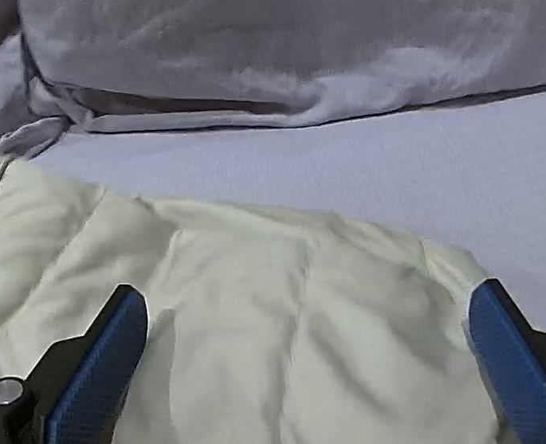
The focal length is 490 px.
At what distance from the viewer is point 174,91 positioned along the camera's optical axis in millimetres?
298

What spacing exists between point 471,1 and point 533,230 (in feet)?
0.43

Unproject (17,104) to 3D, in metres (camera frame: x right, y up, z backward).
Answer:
(-0.201, 0.086, -0.339)

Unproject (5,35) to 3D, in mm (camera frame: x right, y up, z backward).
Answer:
(-218, 141, -332)

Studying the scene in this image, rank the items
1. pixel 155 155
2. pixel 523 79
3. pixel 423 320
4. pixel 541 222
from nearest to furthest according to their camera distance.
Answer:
pixel 423 320 < pixel 541 222 < pixel 523 79 < pixel 155 155

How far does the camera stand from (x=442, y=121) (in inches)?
10.85

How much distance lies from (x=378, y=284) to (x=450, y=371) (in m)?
0.03

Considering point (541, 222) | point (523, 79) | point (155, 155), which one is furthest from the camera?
point (155, 155)

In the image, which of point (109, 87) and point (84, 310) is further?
point (109, 87)

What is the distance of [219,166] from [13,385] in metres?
0.23

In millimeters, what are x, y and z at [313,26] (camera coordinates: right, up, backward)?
(22, 109, -259)

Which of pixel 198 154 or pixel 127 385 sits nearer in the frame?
pixel 127 385

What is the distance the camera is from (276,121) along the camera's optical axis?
0.986 ft

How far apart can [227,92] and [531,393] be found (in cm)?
25.5

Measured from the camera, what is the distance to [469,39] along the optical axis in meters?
0.25

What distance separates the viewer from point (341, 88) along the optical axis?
11.16 inches

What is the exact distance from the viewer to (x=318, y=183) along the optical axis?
0.877 ft

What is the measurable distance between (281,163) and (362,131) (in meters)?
0.05

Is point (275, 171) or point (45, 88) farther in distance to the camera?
point (45, 88)

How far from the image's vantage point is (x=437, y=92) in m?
0.27

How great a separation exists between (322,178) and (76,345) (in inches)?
7.75

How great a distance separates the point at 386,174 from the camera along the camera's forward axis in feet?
0.85

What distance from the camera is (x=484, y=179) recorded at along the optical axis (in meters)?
0.24
